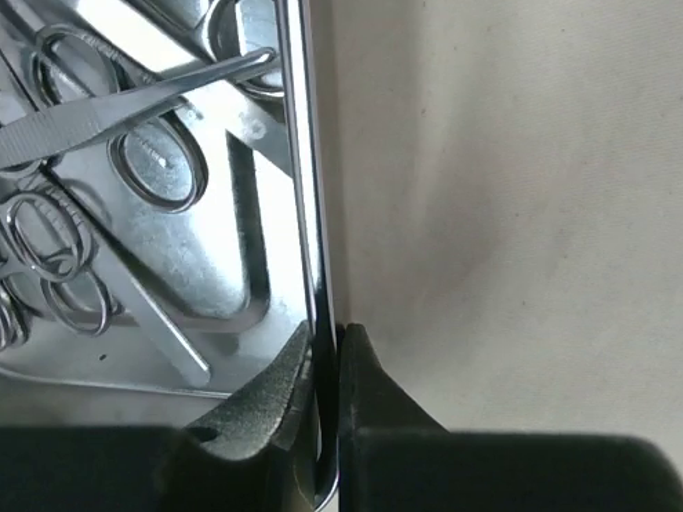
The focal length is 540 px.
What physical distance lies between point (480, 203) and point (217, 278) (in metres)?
0.084

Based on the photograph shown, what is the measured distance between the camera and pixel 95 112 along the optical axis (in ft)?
0.513

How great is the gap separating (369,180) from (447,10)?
4.3 cm

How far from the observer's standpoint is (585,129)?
118mm

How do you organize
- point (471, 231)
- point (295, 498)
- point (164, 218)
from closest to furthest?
1. point (295, 498)
2. point (471, 231)
3. point (164, 218)

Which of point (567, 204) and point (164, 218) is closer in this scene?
point (567, 204)

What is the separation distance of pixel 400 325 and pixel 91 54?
4.49 inches

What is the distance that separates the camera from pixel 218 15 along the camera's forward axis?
0.138 m

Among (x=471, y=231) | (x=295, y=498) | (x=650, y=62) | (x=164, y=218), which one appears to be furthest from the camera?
(x=164, y=218)

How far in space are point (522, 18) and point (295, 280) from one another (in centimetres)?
9.2

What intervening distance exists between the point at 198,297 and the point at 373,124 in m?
0.081

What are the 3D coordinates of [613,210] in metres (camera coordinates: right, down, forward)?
(0.063, -0.010, 0.122)

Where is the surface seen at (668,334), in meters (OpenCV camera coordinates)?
(0.080, 0.019, 0.128)

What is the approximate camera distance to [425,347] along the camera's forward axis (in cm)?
14.8

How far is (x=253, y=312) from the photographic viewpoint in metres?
0.169

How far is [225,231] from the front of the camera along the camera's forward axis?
162 millimetres

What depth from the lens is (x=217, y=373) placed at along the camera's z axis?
18.0 centimetres

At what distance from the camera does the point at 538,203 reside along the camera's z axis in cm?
12.6

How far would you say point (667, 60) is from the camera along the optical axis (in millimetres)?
109

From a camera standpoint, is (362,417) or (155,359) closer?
(362,417)

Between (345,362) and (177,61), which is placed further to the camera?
(177,61)

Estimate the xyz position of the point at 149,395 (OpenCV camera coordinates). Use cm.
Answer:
(-6.9, 5.0, 19.3)
